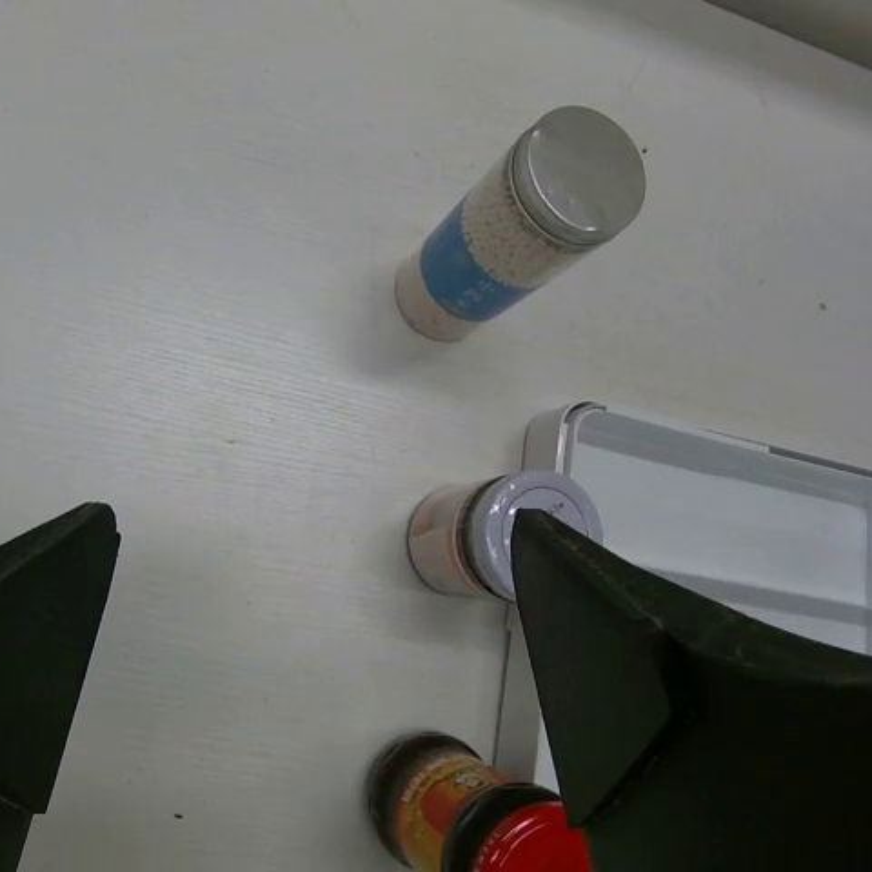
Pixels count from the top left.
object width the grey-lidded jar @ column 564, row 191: 5.2 cm
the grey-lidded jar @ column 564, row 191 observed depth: 28.3 cm
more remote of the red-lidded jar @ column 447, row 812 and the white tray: the white tray
